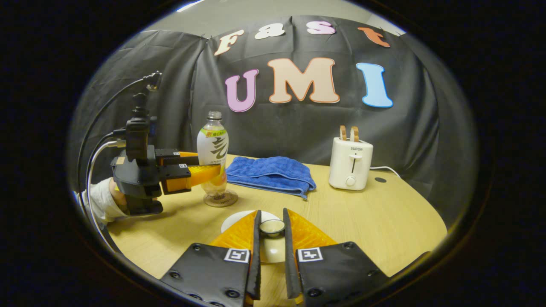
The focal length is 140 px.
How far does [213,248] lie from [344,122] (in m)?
0.708

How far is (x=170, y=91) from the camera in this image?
669 mm

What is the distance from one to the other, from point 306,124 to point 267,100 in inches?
10.48

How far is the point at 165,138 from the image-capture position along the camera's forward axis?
0.752 metres

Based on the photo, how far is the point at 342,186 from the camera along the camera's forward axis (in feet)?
1.277

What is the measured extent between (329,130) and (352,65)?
451 mm

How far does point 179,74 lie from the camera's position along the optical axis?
661 millimetres

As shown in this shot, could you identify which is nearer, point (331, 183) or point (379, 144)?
point (331, 183)

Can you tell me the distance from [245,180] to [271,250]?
0.371m

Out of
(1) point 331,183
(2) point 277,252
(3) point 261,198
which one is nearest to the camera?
(2) point 277,252

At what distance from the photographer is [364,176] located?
356mm

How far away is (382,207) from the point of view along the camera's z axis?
0.876ft

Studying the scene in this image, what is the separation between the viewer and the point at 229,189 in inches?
15.41

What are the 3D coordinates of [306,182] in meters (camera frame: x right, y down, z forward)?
(0.099, 0.089, 0.402)

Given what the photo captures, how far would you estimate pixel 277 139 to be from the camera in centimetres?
76.1

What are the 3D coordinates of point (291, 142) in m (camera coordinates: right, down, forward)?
(0.099, -0.087, 0.733)

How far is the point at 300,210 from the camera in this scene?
0.304 metres

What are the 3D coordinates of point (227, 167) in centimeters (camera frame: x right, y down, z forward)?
(-22.1, 5.8, 61.8)

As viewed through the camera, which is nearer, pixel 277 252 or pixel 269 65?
pixel 277 252

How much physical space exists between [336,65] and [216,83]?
0.826 meters

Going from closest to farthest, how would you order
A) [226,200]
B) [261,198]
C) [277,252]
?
[277,252] < [226,200] < [261,198]

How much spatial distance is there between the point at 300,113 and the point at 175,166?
0.626 m

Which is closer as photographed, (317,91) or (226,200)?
(226,200)
